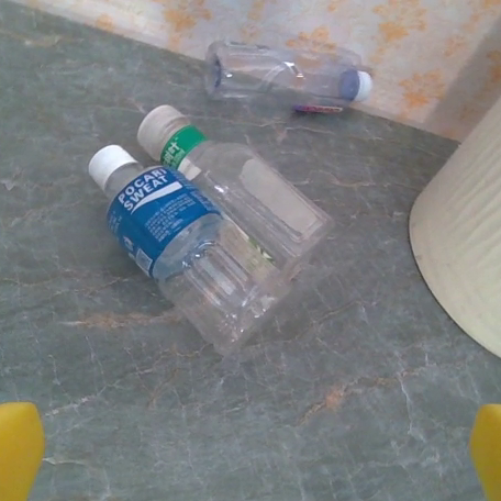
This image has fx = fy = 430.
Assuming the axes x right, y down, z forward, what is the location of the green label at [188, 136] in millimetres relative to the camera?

-46, -95, 320

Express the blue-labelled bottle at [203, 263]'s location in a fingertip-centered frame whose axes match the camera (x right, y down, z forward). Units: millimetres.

-29, -36, 162

